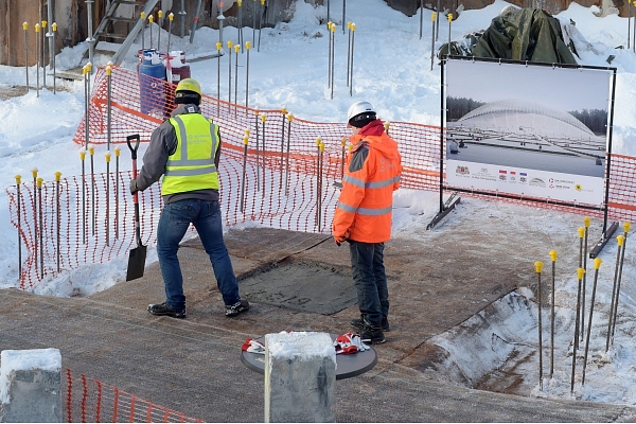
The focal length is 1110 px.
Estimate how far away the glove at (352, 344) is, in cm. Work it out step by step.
Edge pixels: (335, 353), (369, 346)
Physical span ≈ 21.5 cm
Apparent span = √((369 - 335)² + (353 - 346)²) = 35 px
Distance = focal length × physical span / apparent span = 1110 × 21.5 / 35 = 681.9 cm
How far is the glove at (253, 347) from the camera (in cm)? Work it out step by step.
Edge pixels: (241, 345), (264, 349)
Physical span ≈ 14.2 cm
Apparent span = √((264 - 241)² + (349 - 345)²) = 23 px
Distance = focal length × physical span / apparent span = 1110 × 14.2 / 23 = 685.3 cm
